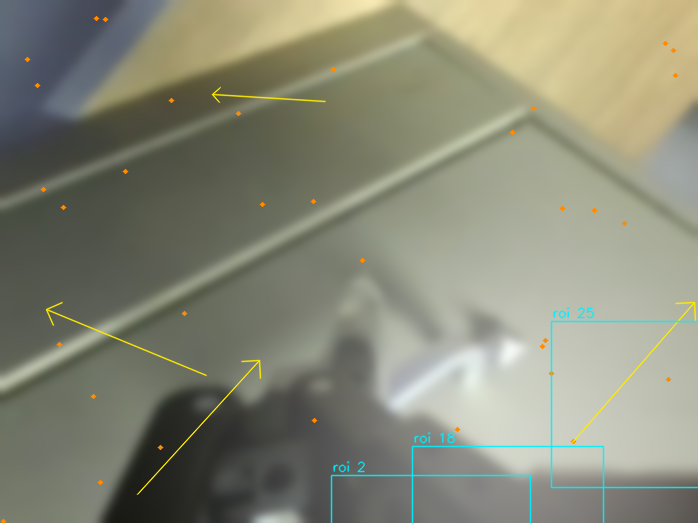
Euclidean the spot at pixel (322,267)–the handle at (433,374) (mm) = 89
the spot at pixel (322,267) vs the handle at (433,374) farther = spot at pixel (322,267)
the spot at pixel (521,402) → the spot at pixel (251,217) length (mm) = 144
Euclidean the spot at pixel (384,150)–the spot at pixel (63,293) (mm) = 158
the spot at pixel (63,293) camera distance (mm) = 268
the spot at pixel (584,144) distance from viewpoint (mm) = 333
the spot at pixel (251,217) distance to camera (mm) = 296
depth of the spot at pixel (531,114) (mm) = 347
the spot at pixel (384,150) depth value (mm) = 327
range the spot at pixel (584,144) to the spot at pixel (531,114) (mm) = 34
